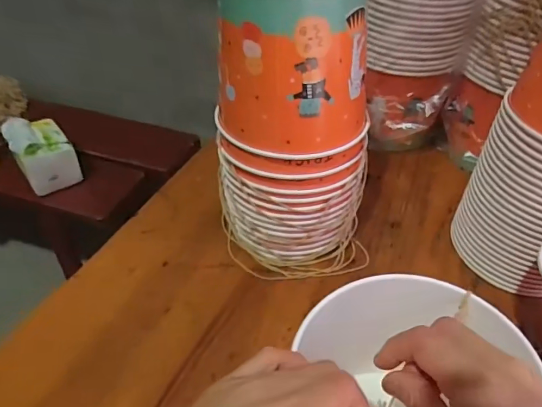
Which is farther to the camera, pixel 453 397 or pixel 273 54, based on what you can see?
pixel 273 54

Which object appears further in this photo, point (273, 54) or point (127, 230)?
point (127, 230)

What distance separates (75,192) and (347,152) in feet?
2.372

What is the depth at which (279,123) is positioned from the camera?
1.325 ft

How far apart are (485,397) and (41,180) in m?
0.886

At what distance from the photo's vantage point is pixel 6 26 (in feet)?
4.300

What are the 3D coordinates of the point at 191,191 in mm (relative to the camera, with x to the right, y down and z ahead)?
(-107, -15, 613)

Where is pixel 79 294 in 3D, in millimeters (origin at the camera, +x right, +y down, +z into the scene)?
(-197, 96, 463)

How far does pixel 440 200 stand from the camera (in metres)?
0.583

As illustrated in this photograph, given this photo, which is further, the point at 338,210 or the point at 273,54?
the point at 338,210

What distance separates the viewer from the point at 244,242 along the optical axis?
1.685 ft

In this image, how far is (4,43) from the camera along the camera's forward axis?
1.332 meters

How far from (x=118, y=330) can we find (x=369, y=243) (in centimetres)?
30.0

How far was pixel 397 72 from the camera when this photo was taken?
586mm

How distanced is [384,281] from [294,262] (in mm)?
196

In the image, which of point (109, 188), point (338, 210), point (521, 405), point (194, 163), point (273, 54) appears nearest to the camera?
point (521, 405)

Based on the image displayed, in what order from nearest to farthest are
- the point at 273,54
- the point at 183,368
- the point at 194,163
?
the point at 273,54
the point at 183,368
the point at 194,163

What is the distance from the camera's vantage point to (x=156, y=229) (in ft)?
1.809

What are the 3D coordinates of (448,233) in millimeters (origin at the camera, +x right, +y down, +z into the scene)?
(231, 39, 531)

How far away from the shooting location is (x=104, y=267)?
49.7cm

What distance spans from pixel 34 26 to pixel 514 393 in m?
1.452

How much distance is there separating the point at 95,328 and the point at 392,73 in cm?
47.8

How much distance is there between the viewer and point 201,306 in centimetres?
46.5
